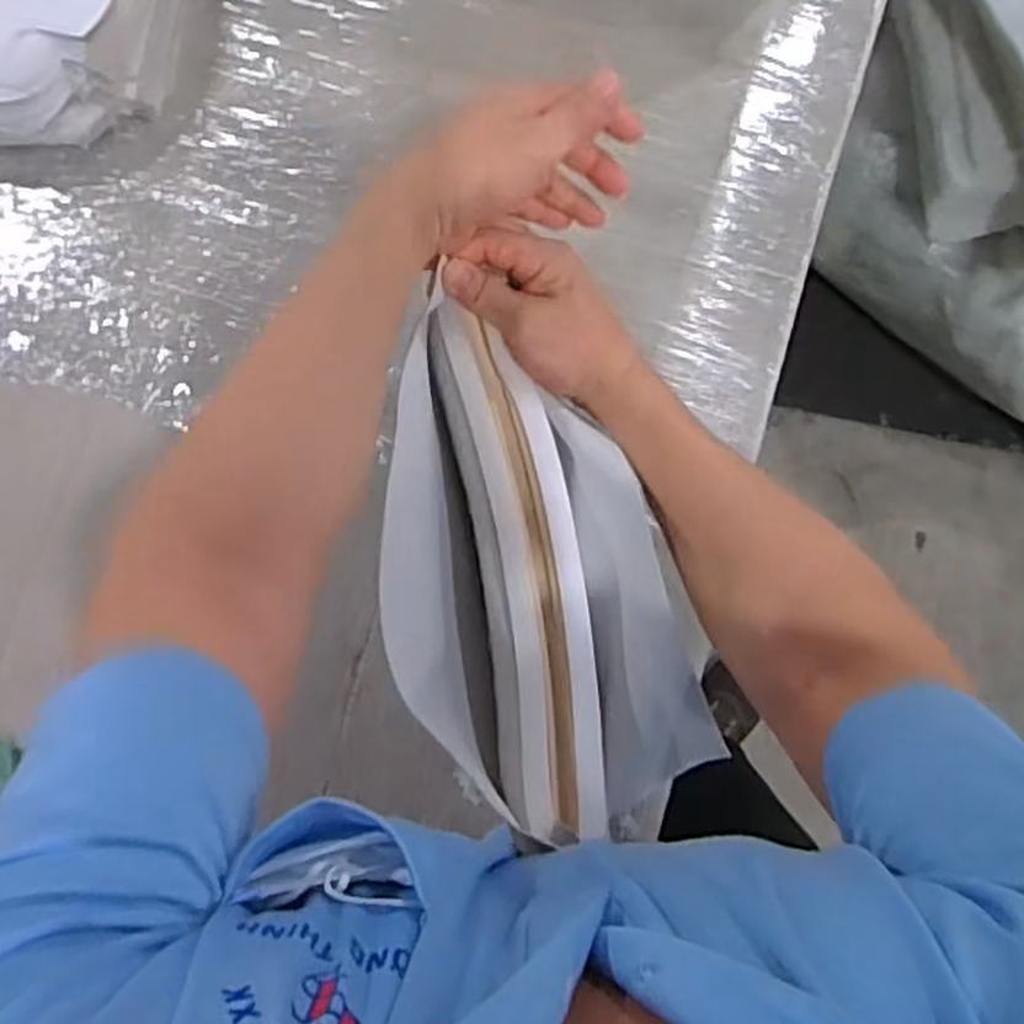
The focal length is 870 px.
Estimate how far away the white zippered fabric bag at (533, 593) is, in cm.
52.8
